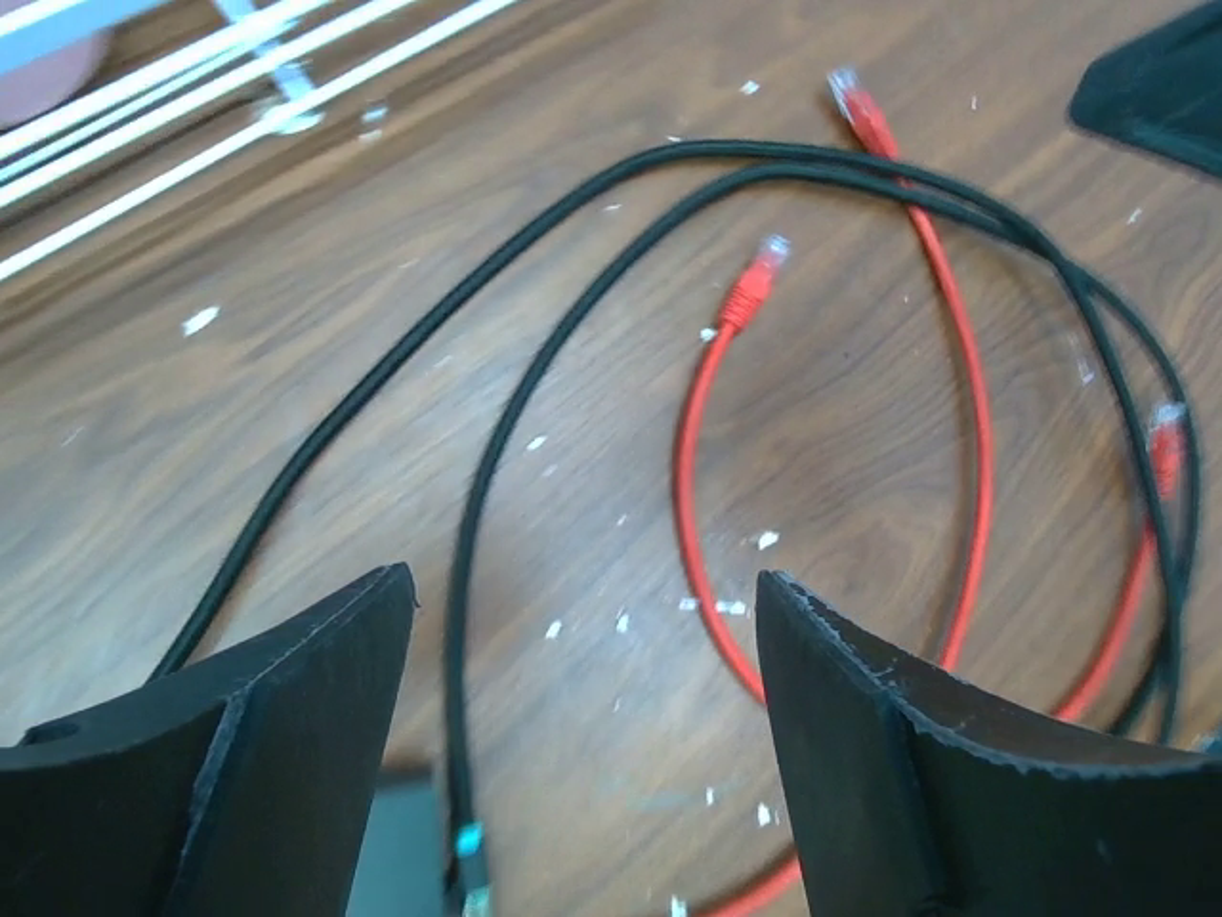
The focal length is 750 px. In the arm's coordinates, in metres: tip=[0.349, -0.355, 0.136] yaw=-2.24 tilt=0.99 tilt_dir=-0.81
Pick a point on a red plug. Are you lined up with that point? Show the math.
Red plug: pixel (753, 285)
Spot straight below the gripper: (524, 577)
Gap right in the image ≈ 0.088 m
Gap up in the image ≈ 0.113 m
Image right, in the arm's axes = (cos(yaw), sin(yaw)) = (cos(-2.24), sin(-2.24)) = (-0.620, -0.784)
Image up, in the arm's axes = (-sin(yaw), cos(yaw)) = (0.784, -0.620)
Move = gap right · image right + gap up · image up = 0.088 · (-0.620, -0.784) + 0.113 · (0.784, -0.620) = (0.034, -0.139) m
New position = tip + move = (0.349, -0.355) + (0.034, -0.139) = (0.383, -0.494) m
Length of the move = √(0.034² + (-0.139)²) = 0.143 m
Lined up (within 0.02 m)? 0.143 ≥ 0.02, so no
